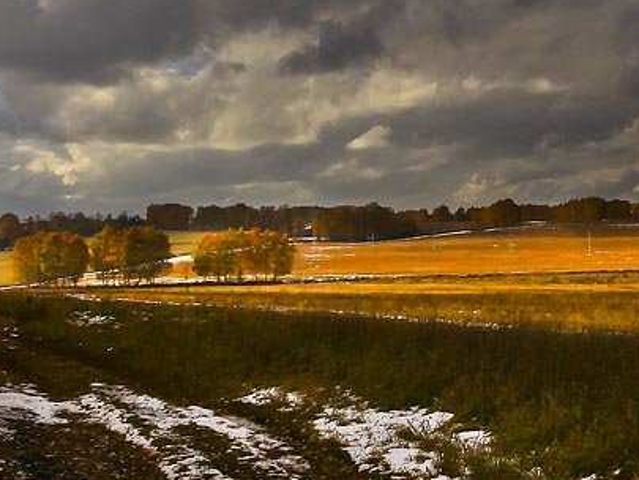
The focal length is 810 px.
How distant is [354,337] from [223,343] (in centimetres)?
475

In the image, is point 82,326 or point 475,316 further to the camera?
point 475,316

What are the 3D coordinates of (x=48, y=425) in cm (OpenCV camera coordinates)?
(-500, 349, 1746)

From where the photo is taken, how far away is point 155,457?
47.8 feet

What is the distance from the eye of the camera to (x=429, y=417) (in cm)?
1558

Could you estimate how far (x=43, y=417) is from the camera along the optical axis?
60.0 ft

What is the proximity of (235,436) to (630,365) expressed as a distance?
25.9ft

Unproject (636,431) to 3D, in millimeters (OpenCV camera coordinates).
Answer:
(4817, 2876, 11830)

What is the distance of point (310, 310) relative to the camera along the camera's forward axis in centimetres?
3288

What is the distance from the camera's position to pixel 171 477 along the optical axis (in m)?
13.3

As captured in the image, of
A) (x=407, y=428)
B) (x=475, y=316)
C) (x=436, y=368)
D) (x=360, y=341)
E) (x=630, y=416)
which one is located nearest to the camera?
(x=630, y=416)

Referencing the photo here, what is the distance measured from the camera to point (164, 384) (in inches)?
885

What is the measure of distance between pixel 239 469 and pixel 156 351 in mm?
13801

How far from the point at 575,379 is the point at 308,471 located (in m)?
5.44

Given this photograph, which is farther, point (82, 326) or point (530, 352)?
point (82, 326)

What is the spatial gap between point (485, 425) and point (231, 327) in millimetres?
14455

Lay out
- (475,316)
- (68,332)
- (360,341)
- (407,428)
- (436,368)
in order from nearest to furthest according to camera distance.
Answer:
(407,428), (436,368), (360,341), (68,332), (475,316)

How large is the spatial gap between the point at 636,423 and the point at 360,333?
11679 millimetres

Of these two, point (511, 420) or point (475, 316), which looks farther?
point (475, 316)

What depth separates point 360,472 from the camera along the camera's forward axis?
13.2 meters

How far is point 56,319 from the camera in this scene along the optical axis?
3705 cm

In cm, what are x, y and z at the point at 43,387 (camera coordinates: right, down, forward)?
(-660, 357, 2253)

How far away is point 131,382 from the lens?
22774 millimetres
